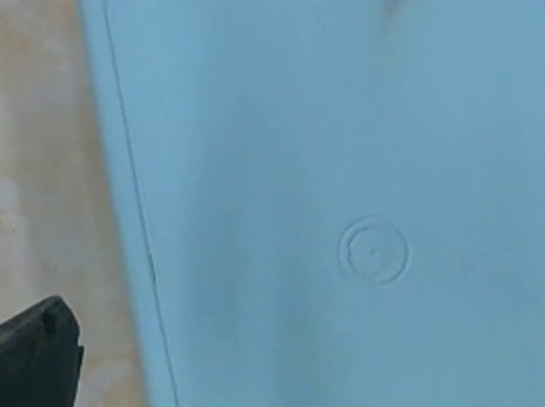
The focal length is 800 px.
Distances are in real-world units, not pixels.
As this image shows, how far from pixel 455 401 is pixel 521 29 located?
0.444 feet

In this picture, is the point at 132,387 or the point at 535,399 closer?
the point at 535,399

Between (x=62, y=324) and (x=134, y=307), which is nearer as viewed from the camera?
(x=62, y=324)

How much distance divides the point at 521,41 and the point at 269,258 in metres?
0.12

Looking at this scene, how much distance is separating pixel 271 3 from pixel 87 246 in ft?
0.50

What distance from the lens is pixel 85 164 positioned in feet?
1.27

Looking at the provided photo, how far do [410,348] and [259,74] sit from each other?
114 millimetres

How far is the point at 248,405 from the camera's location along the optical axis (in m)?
0.29

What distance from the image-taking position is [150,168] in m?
0.30

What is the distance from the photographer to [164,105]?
0.30 meters

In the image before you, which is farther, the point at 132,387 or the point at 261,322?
the point at 132,387

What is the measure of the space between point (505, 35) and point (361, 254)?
0.310 feet

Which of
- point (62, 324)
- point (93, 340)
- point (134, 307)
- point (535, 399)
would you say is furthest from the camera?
point (93, 340)

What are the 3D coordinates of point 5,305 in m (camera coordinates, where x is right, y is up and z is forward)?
(-0.120, -0.046, 0.366)

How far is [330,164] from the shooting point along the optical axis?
29.1 centimetres

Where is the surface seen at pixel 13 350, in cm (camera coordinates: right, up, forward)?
(-3.9, -2.2, 12.0)

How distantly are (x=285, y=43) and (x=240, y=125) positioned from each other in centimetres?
3.5

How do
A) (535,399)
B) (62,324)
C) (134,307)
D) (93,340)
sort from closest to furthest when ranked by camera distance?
(62,324) → (535,399) → (134,307) → (93,340)

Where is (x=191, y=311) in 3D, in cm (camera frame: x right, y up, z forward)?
(-2.9, -4.0, 29.4)

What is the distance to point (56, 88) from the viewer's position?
15.35 inches

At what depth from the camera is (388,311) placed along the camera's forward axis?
0.931ft

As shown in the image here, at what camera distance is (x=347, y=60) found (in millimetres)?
294

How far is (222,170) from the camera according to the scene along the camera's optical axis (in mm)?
298
